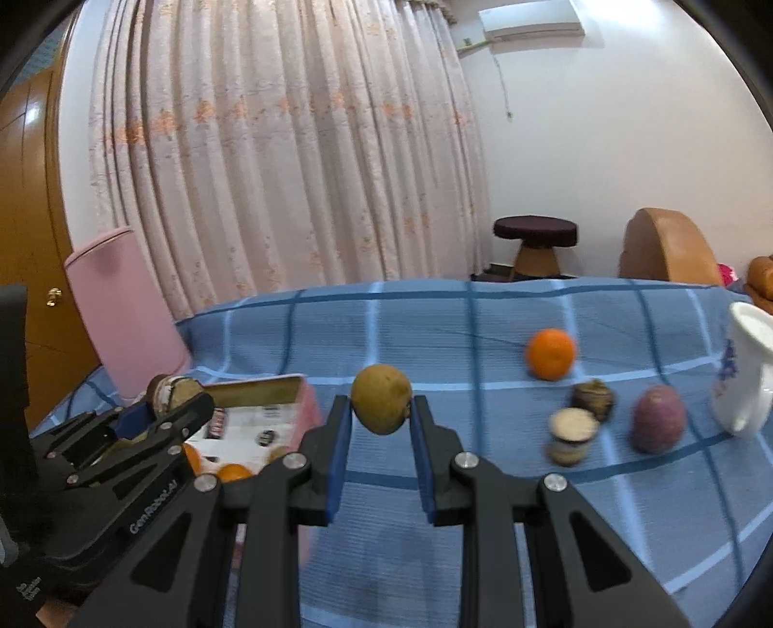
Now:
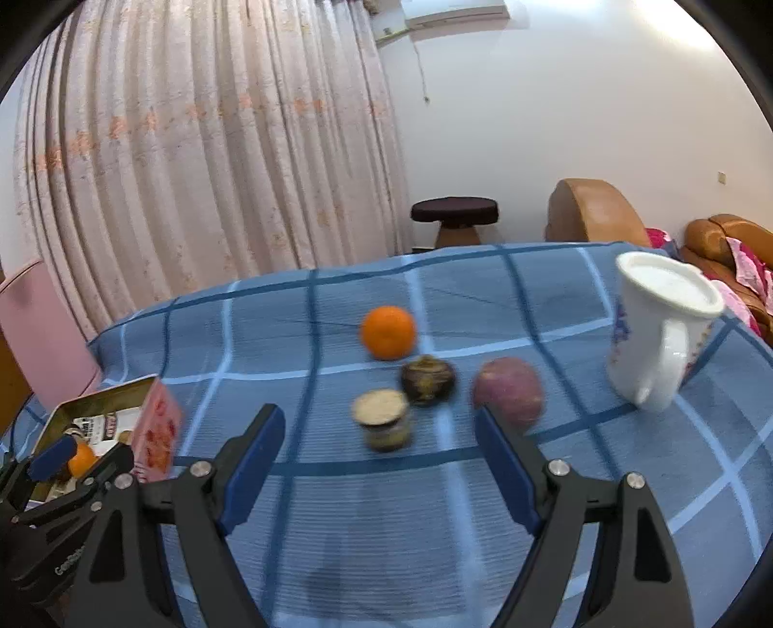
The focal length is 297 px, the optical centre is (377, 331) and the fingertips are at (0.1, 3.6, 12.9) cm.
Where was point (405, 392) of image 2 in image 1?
[589, 412]
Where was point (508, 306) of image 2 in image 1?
[640, 339]
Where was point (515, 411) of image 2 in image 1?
[669, 432]
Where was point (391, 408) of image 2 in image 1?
[584, 426]
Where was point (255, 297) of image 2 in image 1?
[407, 302]
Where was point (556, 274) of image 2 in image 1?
[674, 312]
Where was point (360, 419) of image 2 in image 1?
[561, 434]
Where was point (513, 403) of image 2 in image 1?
[671, 424]
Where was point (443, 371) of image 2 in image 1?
[607, 394]
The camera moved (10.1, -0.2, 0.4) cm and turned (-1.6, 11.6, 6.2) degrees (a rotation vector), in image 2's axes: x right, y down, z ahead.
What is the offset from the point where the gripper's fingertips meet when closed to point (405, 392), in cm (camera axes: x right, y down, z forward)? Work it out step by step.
Match in image 1: (589, 412)
Lens distortion: too large to triangulate
Depth by eye ≈ 21.4 cm
Right of the camera = (x − centre x) × depth / focal length = (405 − 377) × 21.4 / 297 = 2.0 cm
Down from the camera = (y − centre y) × depth / focal length = (392 − 331) × 21.4 / 297 = 4.4 cm
Offset = (right, down, depth) − fingertips = (2.0, 4.4, 21.4) − (0.1, 3.6, 12.9) = (1.9, 0.8, 8.5) cm
If I closed now, would that point be between the fingertips? no
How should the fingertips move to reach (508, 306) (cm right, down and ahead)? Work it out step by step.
Match in image 1: (640, 339)
Lens distortion: too large to triangulate
Depth by eye ≈ 26.8 cm
Right of the camera ≈ 12.8 cm
Down from the camera ≈ -2.4 cm
Offset = (right, down, depth) − fingertips = (12.8, -2.4, 26.8) − (0.1, 3.6, 12.9) = (12.7, -6.0, 13.9) cm
If I closed now, would that point be between the fingertips? no
